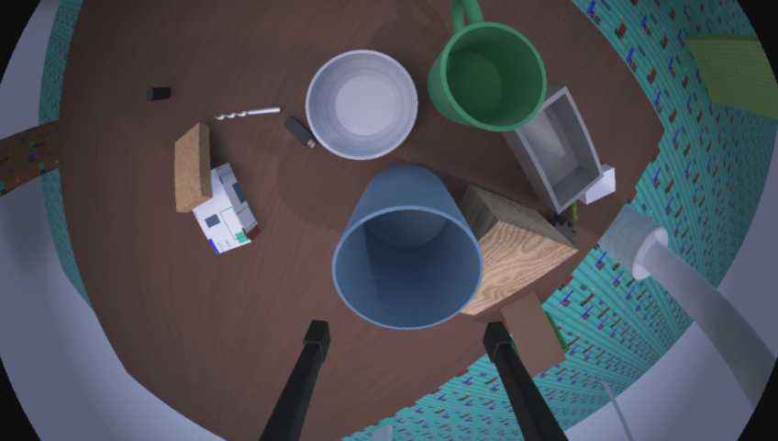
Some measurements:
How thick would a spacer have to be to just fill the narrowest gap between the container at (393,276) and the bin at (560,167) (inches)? 2.8
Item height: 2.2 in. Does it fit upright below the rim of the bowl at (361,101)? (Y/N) N.
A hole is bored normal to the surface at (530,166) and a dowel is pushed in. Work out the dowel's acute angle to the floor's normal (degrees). 89
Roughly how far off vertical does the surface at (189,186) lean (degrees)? 62
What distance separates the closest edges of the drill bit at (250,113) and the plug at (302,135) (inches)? 0.4
